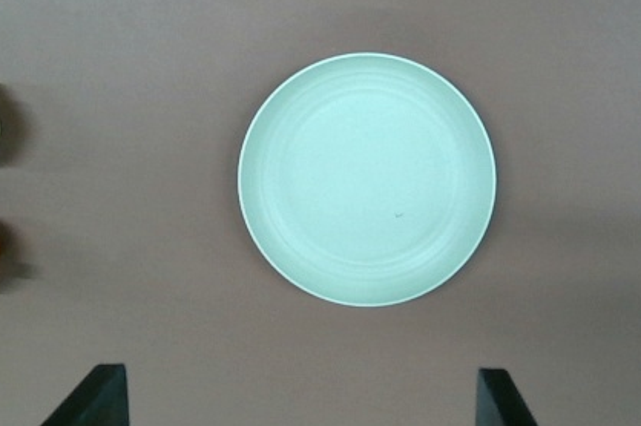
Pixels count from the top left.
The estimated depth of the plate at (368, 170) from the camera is 54.4 cm.
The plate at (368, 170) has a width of 22.7 cm.
